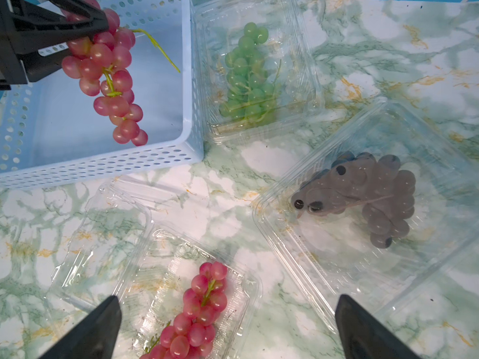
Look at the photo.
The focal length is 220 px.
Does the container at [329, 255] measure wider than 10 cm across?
yep
